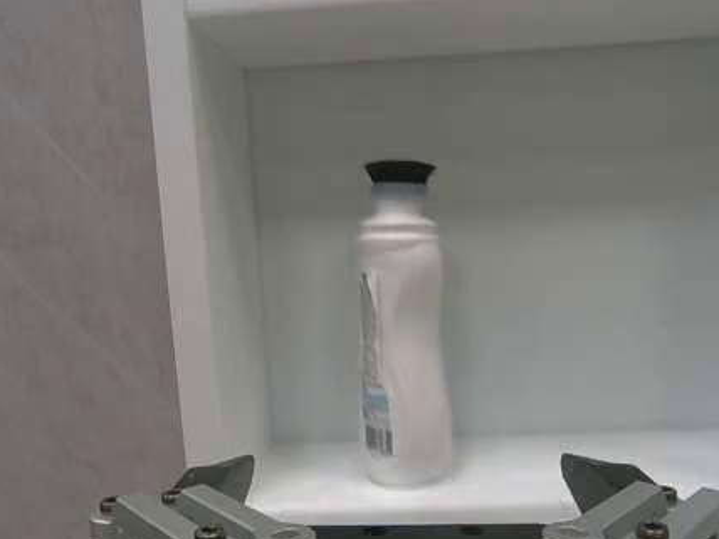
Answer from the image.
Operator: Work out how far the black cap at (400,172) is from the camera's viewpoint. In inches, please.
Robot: 11.6 in.
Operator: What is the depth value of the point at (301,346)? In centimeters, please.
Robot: 37.0 cm.
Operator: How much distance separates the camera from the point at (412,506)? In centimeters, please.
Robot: 28.0 cm.
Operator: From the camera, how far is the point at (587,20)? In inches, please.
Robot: 11.9 in.
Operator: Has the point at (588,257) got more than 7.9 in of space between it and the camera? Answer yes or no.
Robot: Yes.
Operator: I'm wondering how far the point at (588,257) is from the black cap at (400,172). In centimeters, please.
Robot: 12.7 cm.
